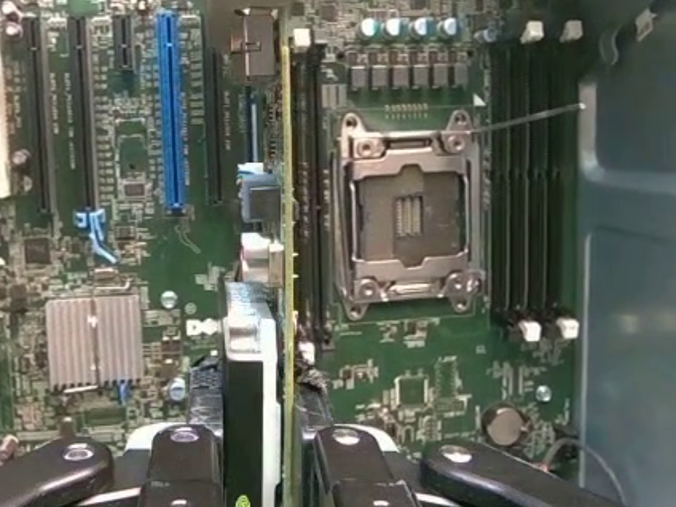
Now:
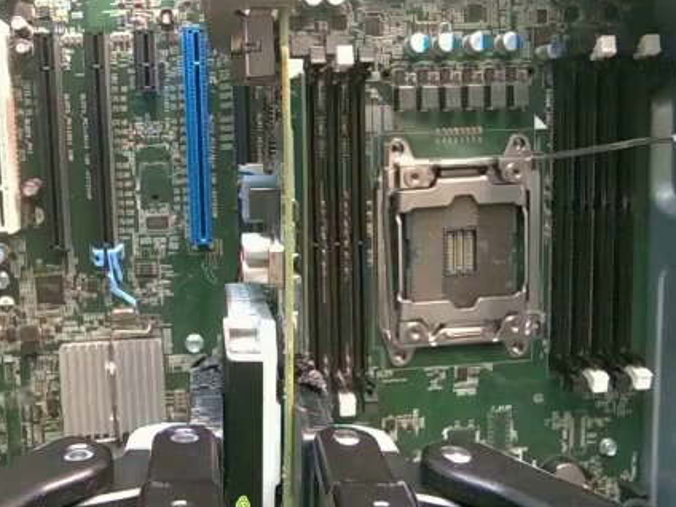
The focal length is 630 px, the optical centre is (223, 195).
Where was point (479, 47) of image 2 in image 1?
[423, 31]
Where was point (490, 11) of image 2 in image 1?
[433, 0]
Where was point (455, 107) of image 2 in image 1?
[402, 86]
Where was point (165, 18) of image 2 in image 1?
[140, 4]
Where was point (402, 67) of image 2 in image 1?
[355, 50]
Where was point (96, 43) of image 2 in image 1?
[79, 27]
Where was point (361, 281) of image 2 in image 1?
[319, 243]
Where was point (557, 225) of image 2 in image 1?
[495, 192]
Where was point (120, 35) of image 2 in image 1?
[100, 20]
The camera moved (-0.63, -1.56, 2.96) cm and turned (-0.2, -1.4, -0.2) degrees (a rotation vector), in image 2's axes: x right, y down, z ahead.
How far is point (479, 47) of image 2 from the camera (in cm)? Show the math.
Match in image 1: (423, 31)
Lens distortion: small
Corrected for the turn = (423, 31) rotated by (0.2, 1.4, 0.2) degrees = (441, 28)
Disparity in x = 441 - 479 = -38 px
Pixels from centre = 441 - 223 = 218 px
Depth = (focal length * move right - pixels from centre * move ahead) / disparity = (630 * (-0.63) - 218 * 2.96) / (-38) = (-396.9 - 645.28) / (-38) = -1042.18 / (-38) = 27.4 cm
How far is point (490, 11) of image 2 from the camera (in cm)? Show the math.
Match in image 1: (433, 0)
Lens distortion: small
Corrected for the turn = (433, 0) rotated by (0.2, 1.4, 0.2) degrees = (451, -3)
Disparity in x = 451 - 490 = -39 px
Pixels from centre = 451 - 223 = 228 px
Depth = (focal length * move right - pixels from centre * move ahead) / disparity = (630 * (-0.63) - 228 * 2.96) / (-39) = (-396.9 - 674.88) / (-39) = -1071.78 / (-39) = 27.5 cm
